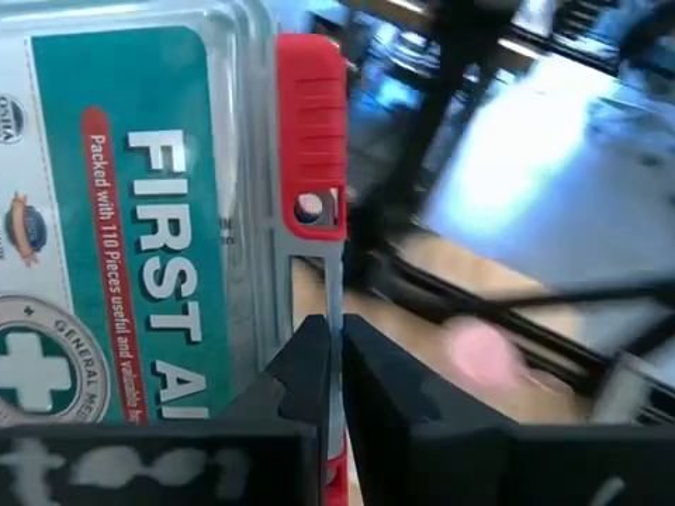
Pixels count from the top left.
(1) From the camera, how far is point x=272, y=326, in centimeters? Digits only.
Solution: 11.0
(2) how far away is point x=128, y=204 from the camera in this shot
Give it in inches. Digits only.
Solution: 4.1
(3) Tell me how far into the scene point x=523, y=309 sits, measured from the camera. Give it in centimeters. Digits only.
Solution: 62.7
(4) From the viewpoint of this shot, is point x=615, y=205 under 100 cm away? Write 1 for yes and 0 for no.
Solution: 0
